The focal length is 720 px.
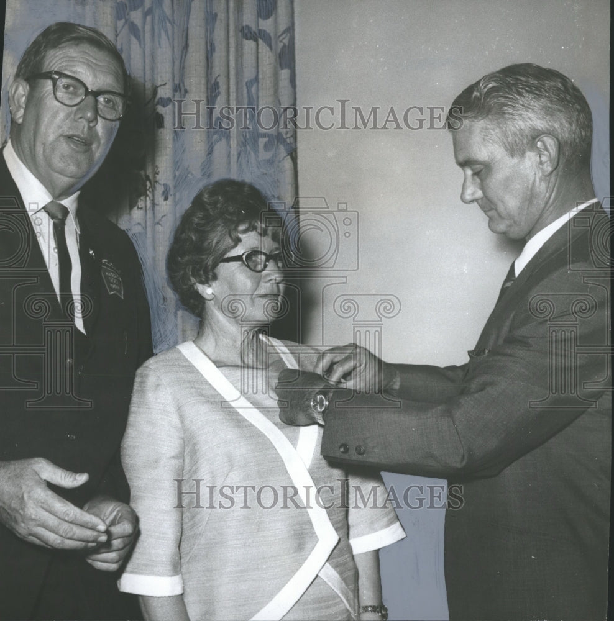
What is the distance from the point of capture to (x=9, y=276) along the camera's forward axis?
2.38 meters

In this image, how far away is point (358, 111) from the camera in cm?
252

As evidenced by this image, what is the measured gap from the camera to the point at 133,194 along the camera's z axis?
246cm

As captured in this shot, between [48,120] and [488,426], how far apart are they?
174 centimetres

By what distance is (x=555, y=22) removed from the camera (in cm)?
256

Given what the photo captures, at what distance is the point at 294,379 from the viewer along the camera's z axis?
7.68 ft

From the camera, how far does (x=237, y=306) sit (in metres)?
2.33

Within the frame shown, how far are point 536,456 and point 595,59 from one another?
140 centimetres

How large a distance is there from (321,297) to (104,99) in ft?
3.25

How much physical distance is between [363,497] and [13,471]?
111 cm

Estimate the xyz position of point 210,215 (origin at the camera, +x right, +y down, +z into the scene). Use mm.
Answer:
(-319, -313, 2379)

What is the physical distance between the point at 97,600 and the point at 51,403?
2.11 feet

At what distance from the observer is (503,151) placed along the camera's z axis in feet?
7.88

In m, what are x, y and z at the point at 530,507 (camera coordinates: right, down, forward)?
(0.71, 0.62, 2.28)

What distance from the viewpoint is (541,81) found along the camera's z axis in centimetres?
247

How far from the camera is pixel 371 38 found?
8.37 feet

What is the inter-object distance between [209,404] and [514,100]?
56.3 inches

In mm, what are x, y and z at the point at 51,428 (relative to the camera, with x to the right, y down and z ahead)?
(-820, 378, 2316)
